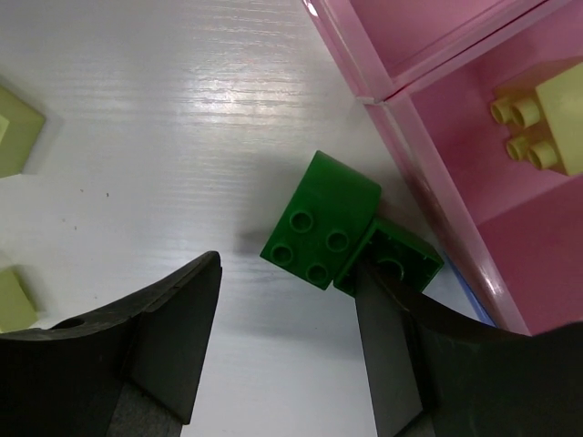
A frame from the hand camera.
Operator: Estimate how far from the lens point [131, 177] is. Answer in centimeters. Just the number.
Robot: 16.1
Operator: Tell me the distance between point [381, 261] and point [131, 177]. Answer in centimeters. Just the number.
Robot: 11.5
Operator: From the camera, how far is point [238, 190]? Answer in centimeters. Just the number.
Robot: 15.9
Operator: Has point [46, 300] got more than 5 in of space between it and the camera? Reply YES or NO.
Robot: YES.
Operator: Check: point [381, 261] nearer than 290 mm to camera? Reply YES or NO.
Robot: YES.
